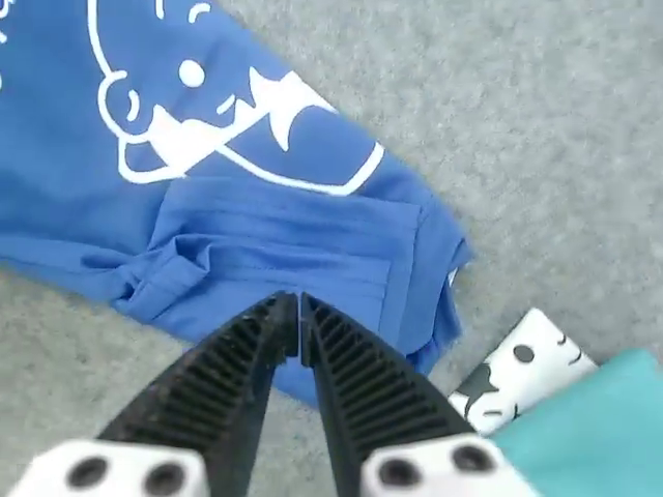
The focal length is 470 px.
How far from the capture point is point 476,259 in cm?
23.6

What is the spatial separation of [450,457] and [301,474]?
18.8cm

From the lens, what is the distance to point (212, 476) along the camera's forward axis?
0.076 meters

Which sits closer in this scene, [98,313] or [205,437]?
[205,437]

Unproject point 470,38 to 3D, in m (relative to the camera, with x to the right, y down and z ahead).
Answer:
(0.067, -0.095, 0.220)

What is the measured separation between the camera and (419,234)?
21.2 centimetres

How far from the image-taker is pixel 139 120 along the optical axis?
208 mm

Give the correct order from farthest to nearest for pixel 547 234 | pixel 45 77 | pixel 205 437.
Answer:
pixel 547 234, pixel 45 77, pixel 205 437

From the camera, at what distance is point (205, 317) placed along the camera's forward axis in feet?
0.684

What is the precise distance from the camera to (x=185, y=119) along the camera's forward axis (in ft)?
0.689

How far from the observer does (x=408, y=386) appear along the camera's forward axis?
0.097m

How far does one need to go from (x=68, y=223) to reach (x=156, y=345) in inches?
2.68

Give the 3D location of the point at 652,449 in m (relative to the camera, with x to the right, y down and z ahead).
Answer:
(0.154, 0.097, 0.221)

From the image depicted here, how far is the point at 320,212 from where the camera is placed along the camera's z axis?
21.0 cm

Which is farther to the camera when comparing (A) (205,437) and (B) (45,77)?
(B) (45,77)

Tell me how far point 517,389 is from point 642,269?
0.307ft

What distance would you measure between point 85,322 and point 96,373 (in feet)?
0.082

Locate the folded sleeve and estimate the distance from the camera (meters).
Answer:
(301, 243), 0.212 meters
